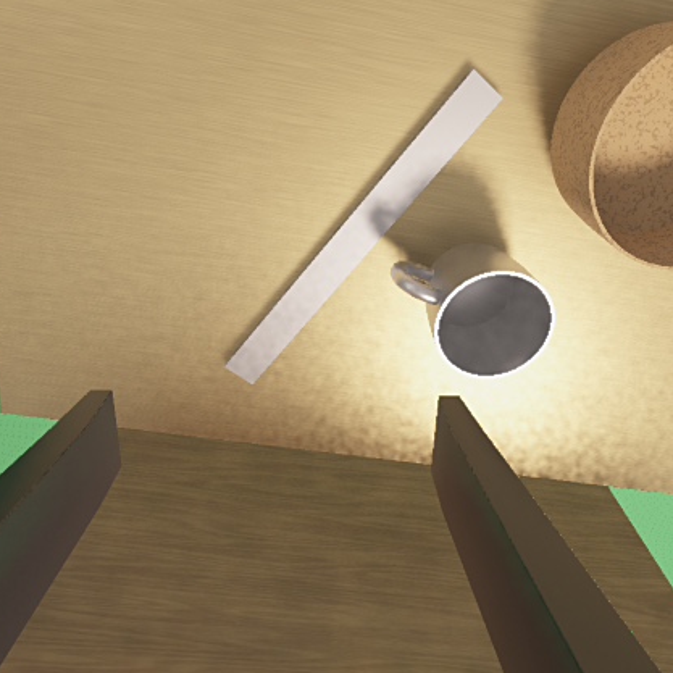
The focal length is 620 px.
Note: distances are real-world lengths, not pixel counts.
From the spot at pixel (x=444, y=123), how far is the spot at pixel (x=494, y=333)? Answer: 5.6 inches.
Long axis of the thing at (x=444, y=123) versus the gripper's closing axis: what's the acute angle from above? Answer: 52°.
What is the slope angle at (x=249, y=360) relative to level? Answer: 0°.
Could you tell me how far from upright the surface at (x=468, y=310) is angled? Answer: 90°.
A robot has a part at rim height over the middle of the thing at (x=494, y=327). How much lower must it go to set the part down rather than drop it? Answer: 2.3 inches.
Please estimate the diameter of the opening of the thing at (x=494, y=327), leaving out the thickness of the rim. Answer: 2.7 inches.
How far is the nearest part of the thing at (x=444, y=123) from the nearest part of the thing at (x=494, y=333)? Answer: 0.8 inches.
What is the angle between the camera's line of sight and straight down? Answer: 28°.
